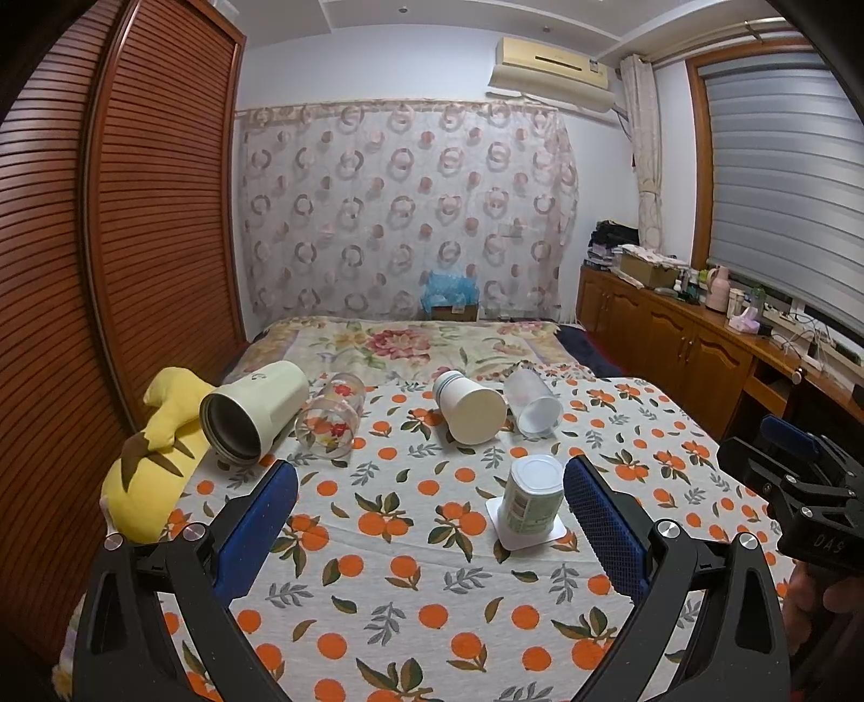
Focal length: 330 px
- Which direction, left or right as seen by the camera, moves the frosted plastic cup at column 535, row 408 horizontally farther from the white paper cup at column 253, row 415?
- right
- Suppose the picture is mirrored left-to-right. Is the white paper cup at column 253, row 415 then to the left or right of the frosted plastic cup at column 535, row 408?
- right
